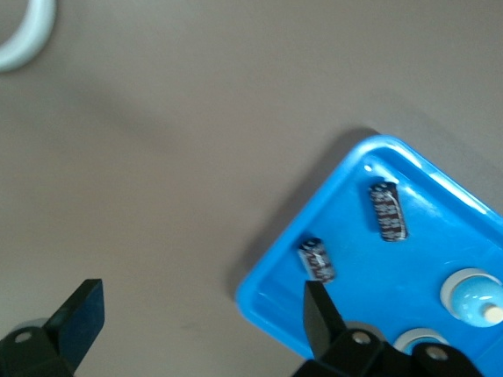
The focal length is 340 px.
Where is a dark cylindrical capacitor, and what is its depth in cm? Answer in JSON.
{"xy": [384, 197], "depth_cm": 35.7}
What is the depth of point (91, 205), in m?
0.41
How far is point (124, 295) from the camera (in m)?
0.43
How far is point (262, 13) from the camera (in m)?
0.35
